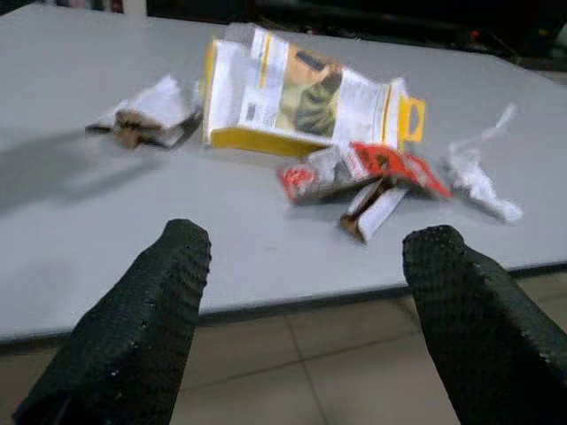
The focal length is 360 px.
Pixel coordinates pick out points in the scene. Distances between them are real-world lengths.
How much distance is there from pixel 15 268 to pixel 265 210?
0.515 feet

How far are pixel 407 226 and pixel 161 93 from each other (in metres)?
0.275

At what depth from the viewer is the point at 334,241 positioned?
25.5 cm

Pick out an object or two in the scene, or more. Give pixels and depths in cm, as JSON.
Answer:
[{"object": "red wrapper", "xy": [381, 164], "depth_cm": 29.6}]

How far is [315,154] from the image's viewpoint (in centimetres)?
31.0

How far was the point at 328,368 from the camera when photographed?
3.032 ft

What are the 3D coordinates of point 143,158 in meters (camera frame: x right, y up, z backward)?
(-0.119, 0.042, -0.303)

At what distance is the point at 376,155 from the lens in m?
0.304

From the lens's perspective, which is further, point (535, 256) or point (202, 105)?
point (202, 105)

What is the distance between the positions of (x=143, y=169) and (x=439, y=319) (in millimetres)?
263

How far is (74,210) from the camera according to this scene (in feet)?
0.794

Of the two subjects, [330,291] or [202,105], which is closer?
[330,291]

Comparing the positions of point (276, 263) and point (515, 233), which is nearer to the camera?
point (276, 263)

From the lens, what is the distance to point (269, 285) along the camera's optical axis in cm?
21.6

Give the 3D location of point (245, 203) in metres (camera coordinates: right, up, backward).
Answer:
(-0.030, 0.004, -0.275)

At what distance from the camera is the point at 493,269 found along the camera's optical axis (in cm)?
7.5

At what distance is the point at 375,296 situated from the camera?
0.232 m

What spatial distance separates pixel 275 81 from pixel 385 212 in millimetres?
150
